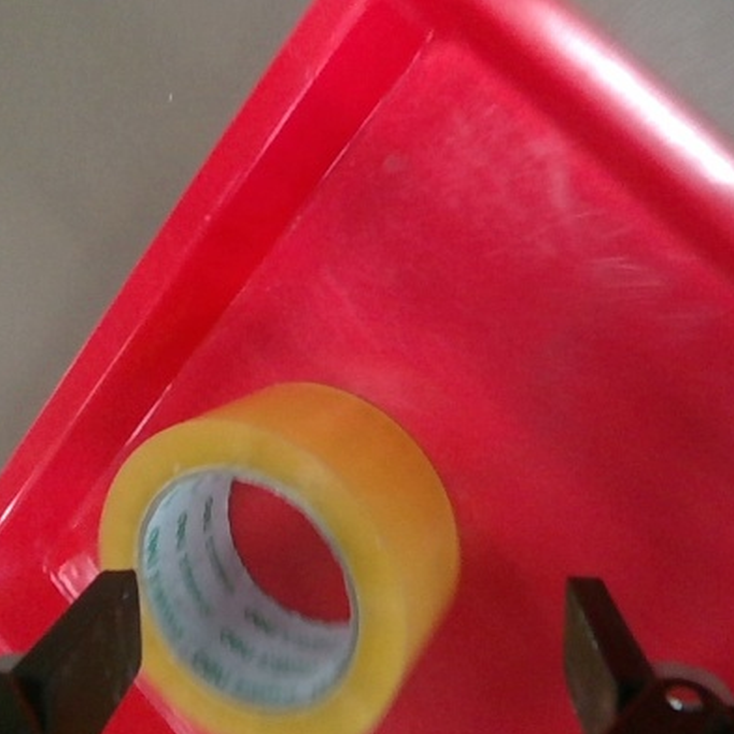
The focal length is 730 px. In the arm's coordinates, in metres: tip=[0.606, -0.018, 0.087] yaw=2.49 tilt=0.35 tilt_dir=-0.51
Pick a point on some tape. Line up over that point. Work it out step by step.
Tape: at (363, 494)
Spot straight below the gripper: (462, 462)
Error right in the picture: about -0.017 m
Error up in the picture: about 0.004 m
Picture right, in the arm's axes = (cos(yaw), sin(yaw)) = (cos(2.49), sin(2.49)) = (-0.795, 0.606)
Picture up, in the arm's axes = (-sin(yaw), cos(yaw)) = (-0.606, -0.795)
Move = error right * picture right + error up * picture up = -0.017 * (-0.795, 0.606) + 0.004 * (-0.606, -0.795) = (0.011, -0.013) m
Target = tip + move = (0.606, -0.018) + (0.011, -0.013) = (0.617, -0.031) m
Length of the move = sqrt(0.011^2 + (-0.013)^2) = 0.017 m
Lined up before moving (within 0.02 m)? 0.017 < 0.02, so yes
